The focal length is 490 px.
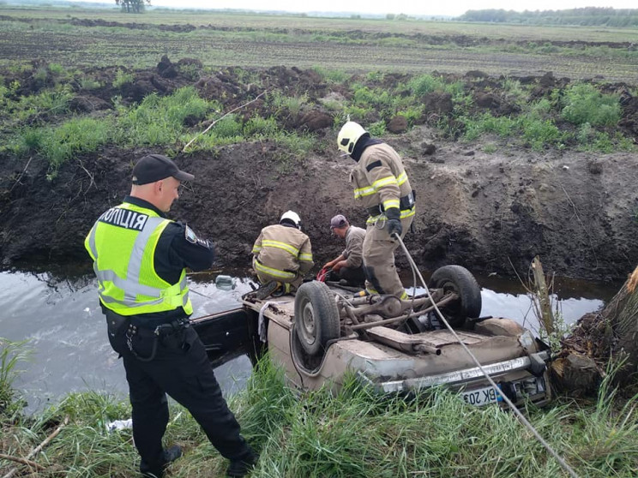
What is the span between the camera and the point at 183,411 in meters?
4.10

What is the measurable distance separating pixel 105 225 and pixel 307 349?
1.96m

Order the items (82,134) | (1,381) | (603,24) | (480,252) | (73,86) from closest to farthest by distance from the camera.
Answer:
(1,381)
(480,252)
(82,134)
(73,86)
(603,24)

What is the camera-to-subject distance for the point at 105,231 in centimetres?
296

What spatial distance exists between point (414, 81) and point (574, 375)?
10.7 metres

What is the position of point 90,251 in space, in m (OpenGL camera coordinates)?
(-1.44, -0.08, -3.09)

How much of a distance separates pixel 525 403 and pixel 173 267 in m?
2.70

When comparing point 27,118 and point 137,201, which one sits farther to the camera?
point 27,118

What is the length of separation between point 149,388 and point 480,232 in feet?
21.0

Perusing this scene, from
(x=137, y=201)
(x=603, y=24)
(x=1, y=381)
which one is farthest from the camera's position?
(x=603, y=24)

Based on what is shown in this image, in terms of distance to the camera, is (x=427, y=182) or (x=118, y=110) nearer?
(x=427, y=182)

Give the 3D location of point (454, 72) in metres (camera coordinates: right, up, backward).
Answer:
(4.54, 5.61, -16.52)

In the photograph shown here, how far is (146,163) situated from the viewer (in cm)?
303

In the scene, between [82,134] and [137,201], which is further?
[82,134]

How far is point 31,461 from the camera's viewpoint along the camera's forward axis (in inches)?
124

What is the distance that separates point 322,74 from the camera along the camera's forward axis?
14727mm

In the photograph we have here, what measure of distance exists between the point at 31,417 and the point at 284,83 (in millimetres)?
10906

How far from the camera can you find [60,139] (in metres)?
9.32

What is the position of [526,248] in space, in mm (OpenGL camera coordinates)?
(3368, -160, -7992)

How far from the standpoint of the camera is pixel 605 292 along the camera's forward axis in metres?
7.27

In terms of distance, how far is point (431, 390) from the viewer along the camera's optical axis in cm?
334

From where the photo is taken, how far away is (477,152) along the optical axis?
379 inches

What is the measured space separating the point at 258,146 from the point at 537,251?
536cm
